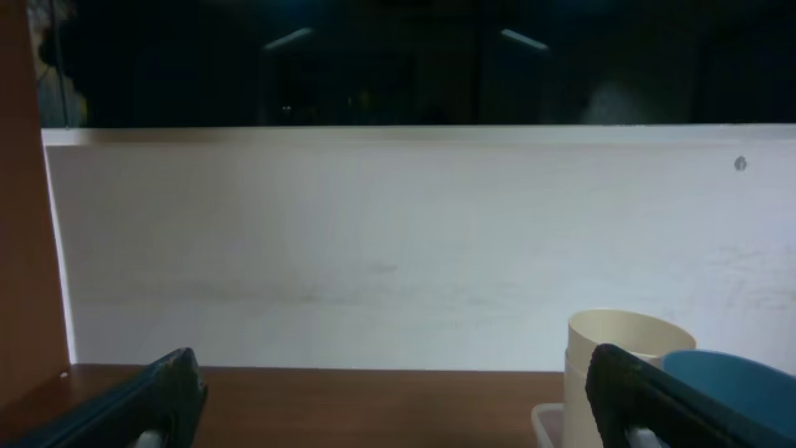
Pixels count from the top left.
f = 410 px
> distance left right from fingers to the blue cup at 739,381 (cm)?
22.7 to the right
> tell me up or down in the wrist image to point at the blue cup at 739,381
down
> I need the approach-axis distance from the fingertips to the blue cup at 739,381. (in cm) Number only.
12.2
